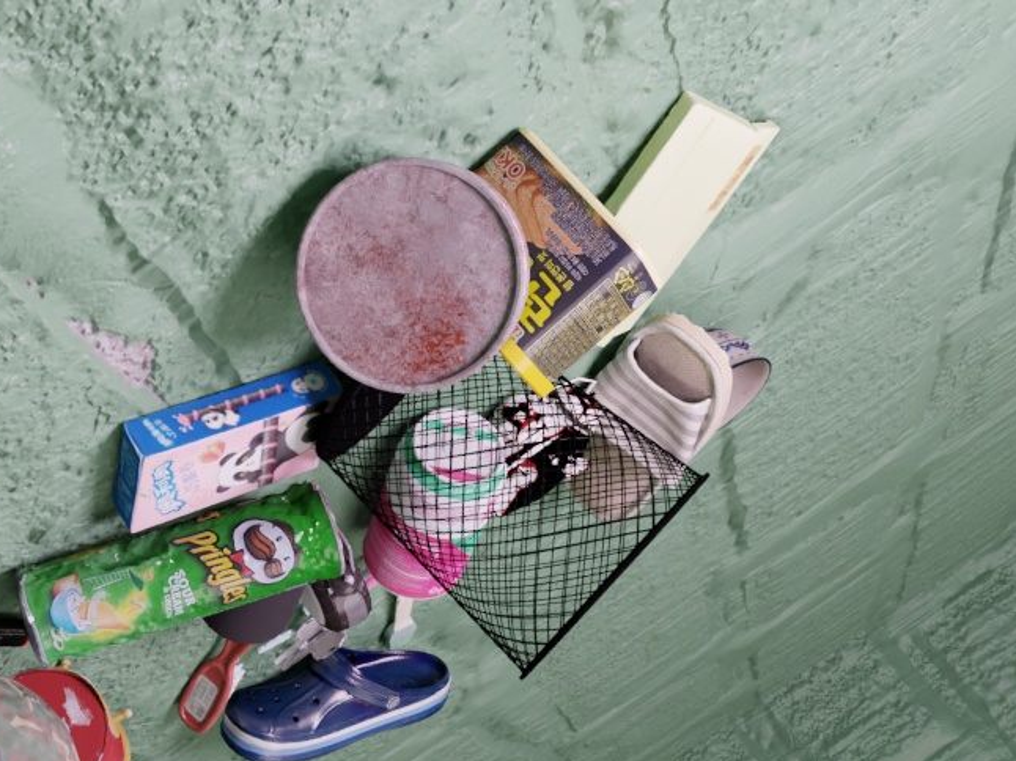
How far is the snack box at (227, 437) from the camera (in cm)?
97.7
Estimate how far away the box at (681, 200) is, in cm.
103.3
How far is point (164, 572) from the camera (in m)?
0.967
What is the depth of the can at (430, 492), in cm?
116.9
